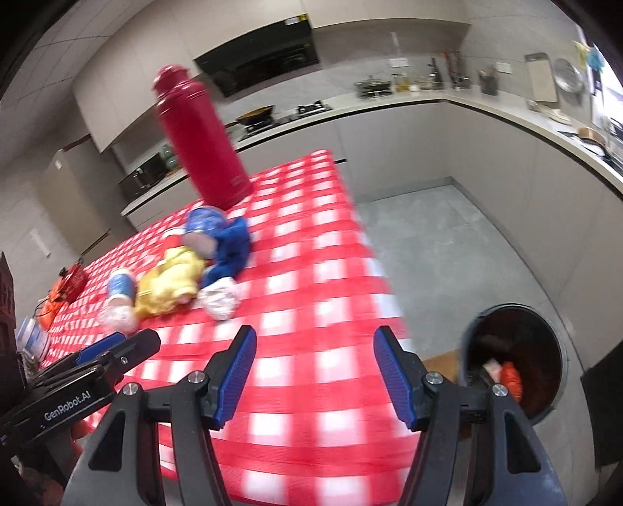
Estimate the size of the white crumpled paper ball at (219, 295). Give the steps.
Real span ≈ 4.6 cm
Edge pixels: (212, 283), (231, 317)
Span in the image = √((231 − 212)² + (317 − 283)²) = 39 px
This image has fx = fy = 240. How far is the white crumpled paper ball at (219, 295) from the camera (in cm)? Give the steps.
Depth = focal length × real span ÷ span in the image = 240 × 4.6 ÷ 39 = 28.3 cm
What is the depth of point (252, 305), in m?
0.275
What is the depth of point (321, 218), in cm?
35.5
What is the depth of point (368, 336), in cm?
20.3
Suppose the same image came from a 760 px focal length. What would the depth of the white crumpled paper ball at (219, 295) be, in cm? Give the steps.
Depth = focal length × real span ÷ span in the image = 760 × 4.6 ÷ 39 = 89.6 cm
